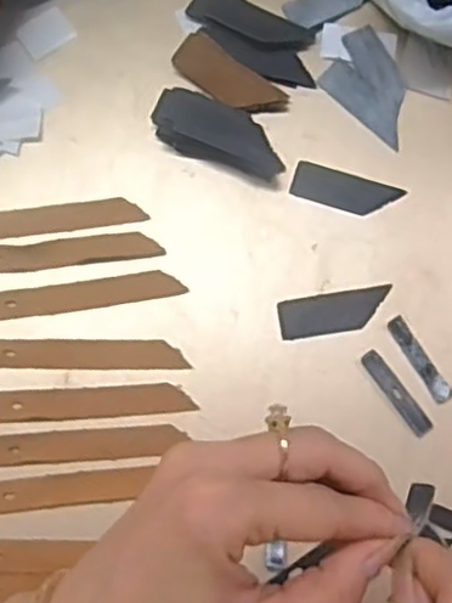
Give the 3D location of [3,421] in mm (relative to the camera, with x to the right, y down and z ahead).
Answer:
(-119, 64, 423)

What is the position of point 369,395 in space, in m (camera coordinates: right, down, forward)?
(0.080, 0.052, 0.420)

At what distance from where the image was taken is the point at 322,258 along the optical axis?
1.442 ft

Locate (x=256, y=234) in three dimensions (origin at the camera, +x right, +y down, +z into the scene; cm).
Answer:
(1.8, -4.0, 44.5)

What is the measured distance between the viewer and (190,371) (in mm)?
428

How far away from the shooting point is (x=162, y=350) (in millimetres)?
431

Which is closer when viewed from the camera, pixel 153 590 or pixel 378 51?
pixel 153 590

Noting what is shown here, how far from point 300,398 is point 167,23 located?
0.243 metres

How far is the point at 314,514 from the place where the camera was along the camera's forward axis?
0.245 m

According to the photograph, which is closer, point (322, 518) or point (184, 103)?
point (322, 518)

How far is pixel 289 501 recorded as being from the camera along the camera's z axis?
0.792 ft

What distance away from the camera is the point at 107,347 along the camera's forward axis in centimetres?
43.4

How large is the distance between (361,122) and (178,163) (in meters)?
0.114

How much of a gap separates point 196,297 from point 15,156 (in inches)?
5.45

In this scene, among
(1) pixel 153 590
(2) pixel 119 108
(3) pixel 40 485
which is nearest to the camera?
(1) pixel 153 590

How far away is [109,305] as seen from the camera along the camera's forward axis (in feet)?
1.440

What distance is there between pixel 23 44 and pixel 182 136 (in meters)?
0.118

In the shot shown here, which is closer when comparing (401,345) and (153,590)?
(153,590)

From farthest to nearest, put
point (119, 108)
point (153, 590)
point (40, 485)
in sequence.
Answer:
point (119, 108)
point (40, 485)
point (153, 590)

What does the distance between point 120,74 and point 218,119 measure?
72mm

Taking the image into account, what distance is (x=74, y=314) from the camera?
43.9 cm

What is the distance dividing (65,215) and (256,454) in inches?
9.58

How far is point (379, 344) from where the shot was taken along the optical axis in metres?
0.426
